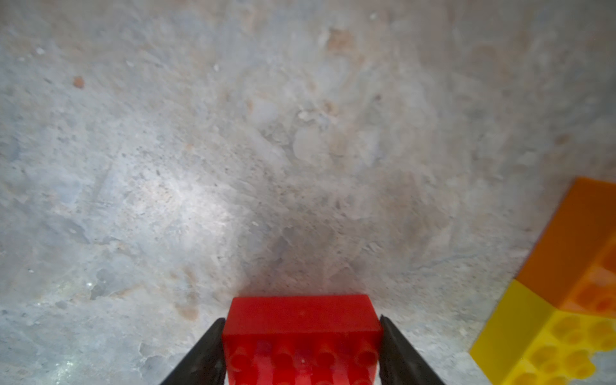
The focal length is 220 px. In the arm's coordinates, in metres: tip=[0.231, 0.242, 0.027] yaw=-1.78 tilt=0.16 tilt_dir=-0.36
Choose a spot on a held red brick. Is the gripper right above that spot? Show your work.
Held red brick: at (300, 337)
Going straight down, the gripper lands at: (301, 325)
Error right in the picture ≈ 0.000 m
Error up in the picture ≈ 0.006 m (measured in the arm's xy plane; from this camera angle, the point appears below the landing spot)
Picture right, in the arm's axes = (cos(yaw), sin(yaw)) = (cos(-1.78), sin(-1.78)) = (-0.208, -0.978)
Picture up, in the arm's axes = (-sin(yaw), cos(yaw)) = (0.978, -0.208)
Move = error right · picture right + error up · picture up = 0.000 · (-0.208, -0.978) + 0.006 · (0.978, -0.208) = (0.006, -0.001) m
Target = tip + move = (0.231, 0.242) + (0.006, -0.001) = (0.237, 0.241) m
Length of the move = √(0.006² + (-0.001)²) = 0.006 m
Lined up (within 0.02 m)? 0.006 < 0.02, so yes
